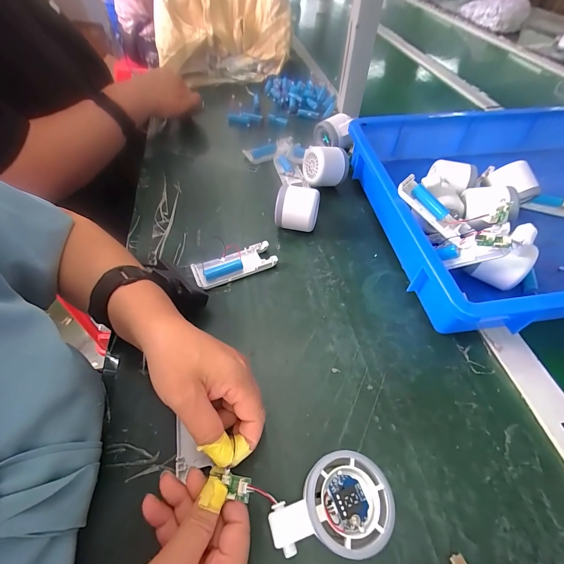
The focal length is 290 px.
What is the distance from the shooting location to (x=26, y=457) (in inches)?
7.47

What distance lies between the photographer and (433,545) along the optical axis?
0.728 ft

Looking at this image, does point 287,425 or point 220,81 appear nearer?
point 287,425

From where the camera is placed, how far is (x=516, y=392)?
0.288 m

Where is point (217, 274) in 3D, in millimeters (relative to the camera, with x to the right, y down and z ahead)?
(-80, -9, 360)

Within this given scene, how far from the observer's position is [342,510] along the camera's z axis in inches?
7.69

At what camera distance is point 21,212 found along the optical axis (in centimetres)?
25.9

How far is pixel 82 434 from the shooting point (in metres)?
0.227

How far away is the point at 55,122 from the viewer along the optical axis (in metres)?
0.434

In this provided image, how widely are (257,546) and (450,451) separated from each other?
0.179m

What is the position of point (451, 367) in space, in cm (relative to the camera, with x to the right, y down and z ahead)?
(17.8, 9.0, 30.5)

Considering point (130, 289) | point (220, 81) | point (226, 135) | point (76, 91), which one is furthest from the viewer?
point (220, 81)

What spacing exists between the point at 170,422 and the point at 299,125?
1.962ft

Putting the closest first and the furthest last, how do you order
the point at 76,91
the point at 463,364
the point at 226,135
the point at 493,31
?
the point at 463,364 → the point at 76,91 → the point at 226,135 → the point at 493,31

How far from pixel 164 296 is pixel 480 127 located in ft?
1.856

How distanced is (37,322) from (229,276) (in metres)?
0.190

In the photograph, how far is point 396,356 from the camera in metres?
0.310

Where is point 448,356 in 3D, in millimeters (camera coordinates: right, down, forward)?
(180, 81, 313)

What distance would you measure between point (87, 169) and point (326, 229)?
1.349 ft

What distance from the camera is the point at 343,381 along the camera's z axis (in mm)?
296

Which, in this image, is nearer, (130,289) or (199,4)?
(130,289)

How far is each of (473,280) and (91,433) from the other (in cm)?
42.5

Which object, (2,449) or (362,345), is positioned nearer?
(2,449)
